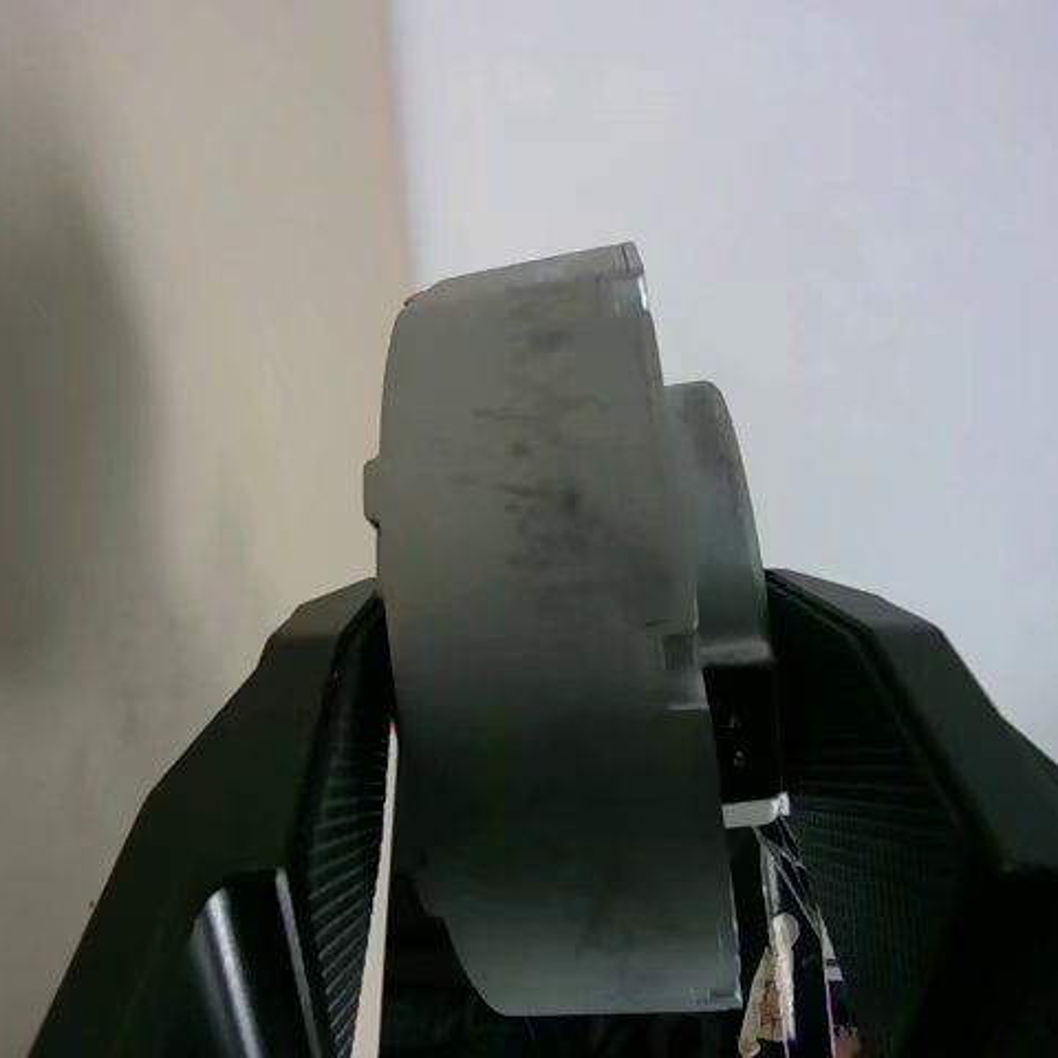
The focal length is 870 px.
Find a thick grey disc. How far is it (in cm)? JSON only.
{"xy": [549, 664], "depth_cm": 7.8}
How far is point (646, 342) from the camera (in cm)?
8.8
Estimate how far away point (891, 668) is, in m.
0.069
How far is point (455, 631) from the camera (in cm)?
8.0
